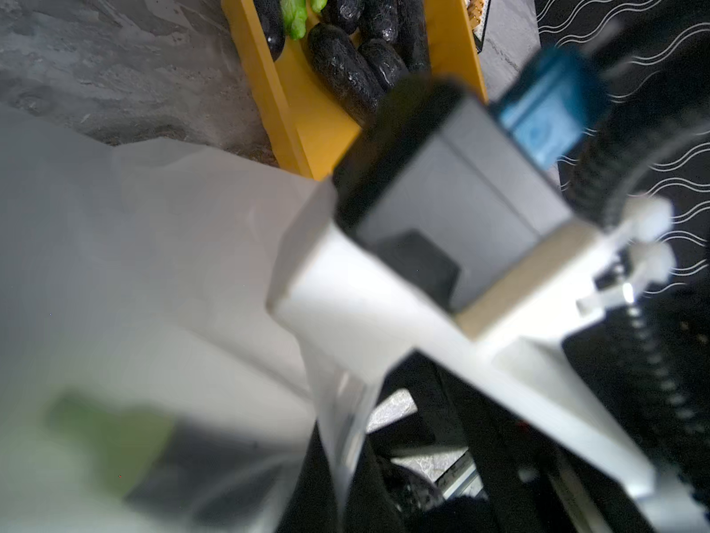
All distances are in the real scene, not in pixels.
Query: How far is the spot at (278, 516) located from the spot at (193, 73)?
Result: 33.1 centimeters
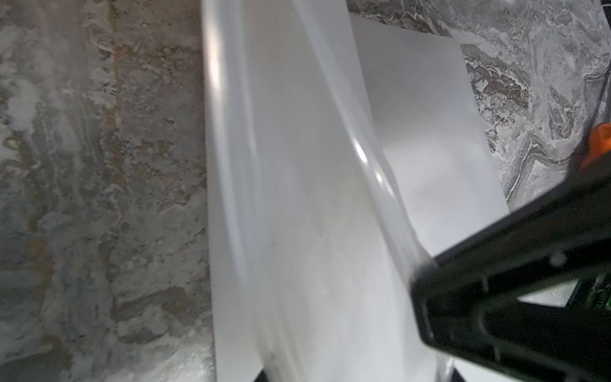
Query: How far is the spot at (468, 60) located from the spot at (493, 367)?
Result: 23.3 centimeters
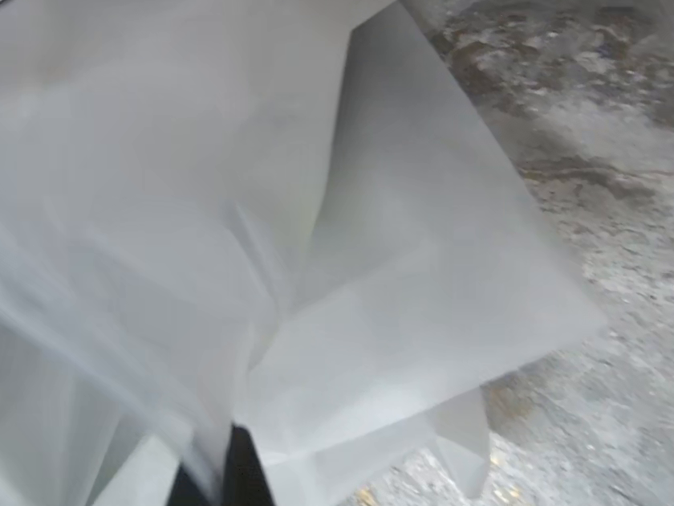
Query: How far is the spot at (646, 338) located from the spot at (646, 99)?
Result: 8.0 centimeters
